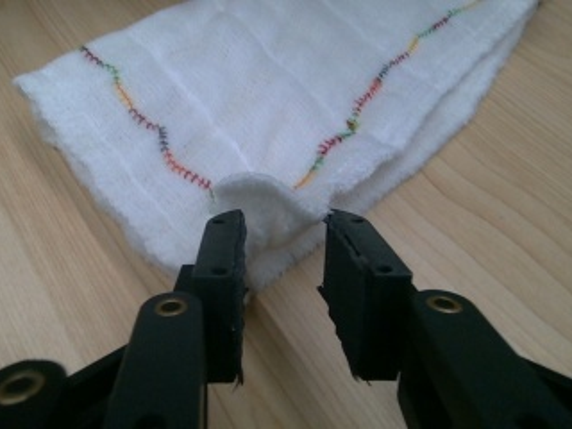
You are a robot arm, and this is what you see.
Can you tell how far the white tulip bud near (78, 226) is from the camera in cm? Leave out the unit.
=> Not visible
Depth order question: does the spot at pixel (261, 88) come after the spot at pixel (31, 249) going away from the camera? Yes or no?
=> Yes
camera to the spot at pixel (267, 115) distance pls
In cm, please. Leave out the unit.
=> 15.8
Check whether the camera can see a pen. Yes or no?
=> No
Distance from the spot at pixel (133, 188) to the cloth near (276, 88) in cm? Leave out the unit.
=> 7.3
